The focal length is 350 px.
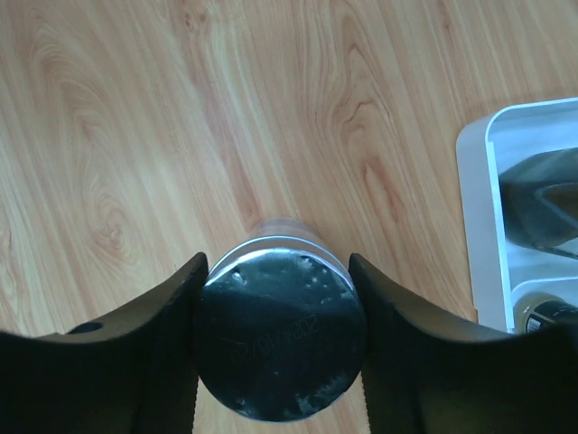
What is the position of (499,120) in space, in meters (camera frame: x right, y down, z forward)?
(0.147, -0.065, 0.237)

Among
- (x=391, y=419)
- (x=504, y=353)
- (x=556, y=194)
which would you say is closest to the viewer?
(x=504, y=353)

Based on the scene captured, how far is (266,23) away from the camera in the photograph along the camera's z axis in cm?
24.7

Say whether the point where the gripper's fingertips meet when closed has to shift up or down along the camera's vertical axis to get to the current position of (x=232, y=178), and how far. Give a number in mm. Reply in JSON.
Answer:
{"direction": "up", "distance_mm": 47}

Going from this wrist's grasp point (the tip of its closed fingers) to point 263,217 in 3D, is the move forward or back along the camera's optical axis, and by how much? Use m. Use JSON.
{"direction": "forward", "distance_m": 0.106}

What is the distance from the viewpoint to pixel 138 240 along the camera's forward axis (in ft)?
0.844

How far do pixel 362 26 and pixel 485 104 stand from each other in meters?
0.104

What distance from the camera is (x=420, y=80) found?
248mm

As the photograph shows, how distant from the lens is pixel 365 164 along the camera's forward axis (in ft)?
0.827

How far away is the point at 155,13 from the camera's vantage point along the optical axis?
0.248 metres

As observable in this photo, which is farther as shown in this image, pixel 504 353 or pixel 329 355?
pixel 329 355

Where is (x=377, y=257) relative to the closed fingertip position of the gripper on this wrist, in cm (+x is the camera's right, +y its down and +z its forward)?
(6.8, 1.0, 10.7)

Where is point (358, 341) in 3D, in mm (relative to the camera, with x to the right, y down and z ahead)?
(23, 39, 108)

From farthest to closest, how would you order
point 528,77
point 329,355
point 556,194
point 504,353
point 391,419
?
point 528,77, point 556,194, point 329,355, point 391,419, point 504,353

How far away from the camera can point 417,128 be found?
250mm

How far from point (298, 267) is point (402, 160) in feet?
0.571

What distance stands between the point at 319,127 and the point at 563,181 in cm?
14.9

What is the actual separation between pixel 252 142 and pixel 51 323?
0.204 meters

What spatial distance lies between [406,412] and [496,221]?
17.4 cm

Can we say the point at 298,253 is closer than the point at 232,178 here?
Yes

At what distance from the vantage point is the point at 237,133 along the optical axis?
252 mm

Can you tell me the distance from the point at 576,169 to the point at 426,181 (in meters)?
0.085

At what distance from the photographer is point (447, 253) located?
0.255 metres

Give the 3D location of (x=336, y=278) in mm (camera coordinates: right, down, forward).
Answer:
(16, 20, 108)

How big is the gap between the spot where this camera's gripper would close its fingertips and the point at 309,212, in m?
0.110

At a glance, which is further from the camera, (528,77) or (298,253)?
(528,77)

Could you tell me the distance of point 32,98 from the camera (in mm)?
252
